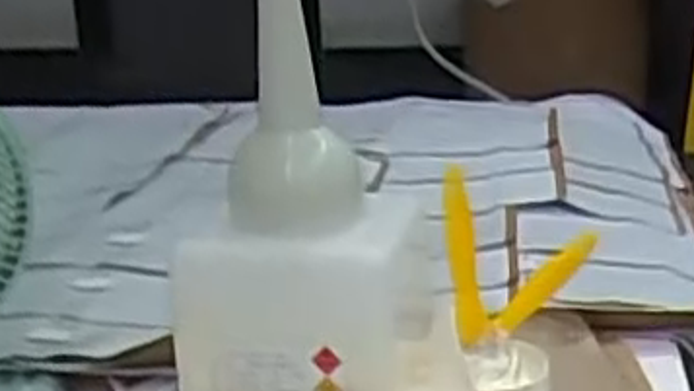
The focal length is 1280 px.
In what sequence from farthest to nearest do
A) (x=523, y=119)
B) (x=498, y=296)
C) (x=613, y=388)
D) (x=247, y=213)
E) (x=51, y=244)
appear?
(x=523, y=119), (x=51, y=244), (x=498, y=296), (x=613, y=388), (x=247, y=213)

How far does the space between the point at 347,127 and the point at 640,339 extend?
57.6cm

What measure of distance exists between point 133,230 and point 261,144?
1.271 feet

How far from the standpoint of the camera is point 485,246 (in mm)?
1136

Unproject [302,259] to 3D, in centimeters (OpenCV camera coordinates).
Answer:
(-2.8, 4.1, 81.4)

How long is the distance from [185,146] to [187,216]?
230mm

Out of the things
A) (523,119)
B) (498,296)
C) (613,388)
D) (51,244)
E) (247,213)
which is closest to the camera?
(247,213)

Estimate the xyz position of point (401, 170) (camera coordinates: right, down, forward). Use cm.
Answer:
(5.5, -2.6, 129.6)

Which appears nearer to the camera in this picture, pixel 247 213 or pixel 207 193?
pixel 247 213

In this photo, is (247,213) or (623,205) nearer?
(247,213)

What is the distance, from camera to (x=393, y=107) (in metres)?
1.528

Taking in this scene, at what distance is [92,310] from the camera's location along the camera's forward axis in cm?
105.0

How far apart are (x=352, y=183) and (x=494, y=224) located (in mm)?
343

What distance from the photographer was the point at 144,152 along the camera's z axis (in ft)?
4.746

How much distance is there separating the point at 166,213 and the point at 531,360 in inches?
18.39

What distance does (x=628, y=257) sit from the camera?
1151 mm

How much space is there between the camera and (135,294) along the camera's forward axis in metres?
1.059

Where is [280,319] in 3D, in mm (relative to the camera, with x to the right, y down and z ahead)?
(-42, 80, 827)

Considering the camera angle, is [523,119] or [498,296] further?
[523,119]

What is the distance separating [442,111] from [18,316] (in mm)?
663

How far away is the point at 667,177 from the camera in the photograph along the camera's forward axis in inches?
55.42

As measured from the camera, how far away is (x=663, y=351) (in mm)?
994

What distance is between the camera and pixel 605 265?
1.122 m
